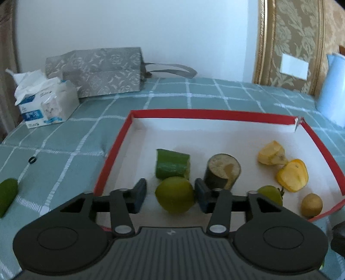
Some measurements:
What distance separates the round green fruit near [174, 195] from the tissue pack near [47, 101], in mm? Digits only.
320
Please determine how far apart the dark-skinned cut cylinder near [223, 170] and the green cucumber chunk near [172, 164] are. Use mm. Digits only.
50
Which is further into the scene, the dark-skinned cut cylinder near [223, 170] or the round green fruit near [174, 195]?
dark-skinned cut cylinder
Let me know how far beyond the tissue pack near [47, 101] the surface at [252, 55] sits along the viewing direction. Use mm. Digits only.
275
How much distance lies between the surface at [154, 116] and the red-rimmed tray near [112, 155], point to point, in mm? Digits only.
105
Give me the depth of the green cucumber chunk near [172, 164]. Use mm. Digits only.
158
